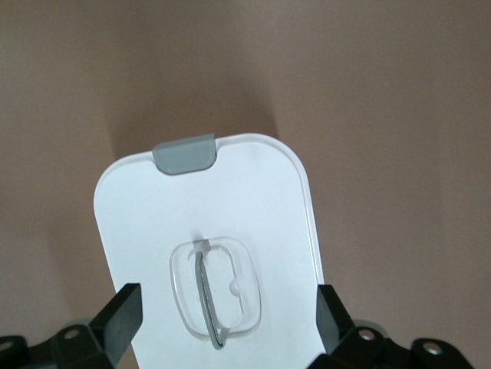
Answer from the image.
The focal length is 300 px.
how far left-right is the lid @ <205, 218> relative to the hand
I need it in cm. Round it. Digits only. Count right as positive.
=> -4
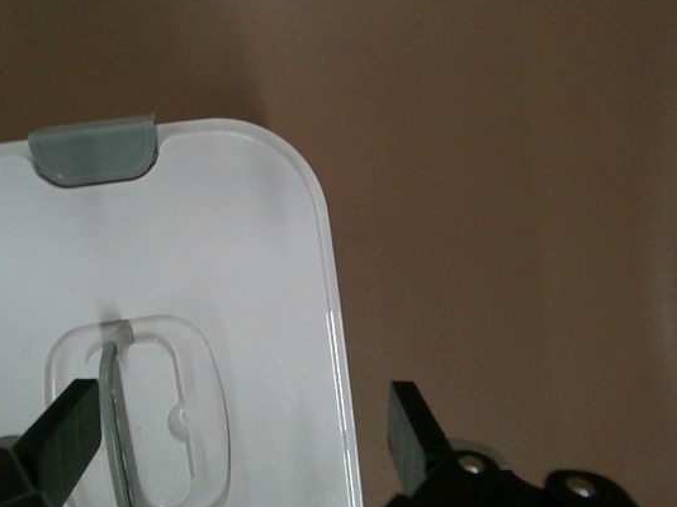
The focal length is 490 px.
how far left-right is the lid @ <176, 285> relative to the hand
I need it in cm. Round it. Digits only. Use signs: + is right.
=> -4
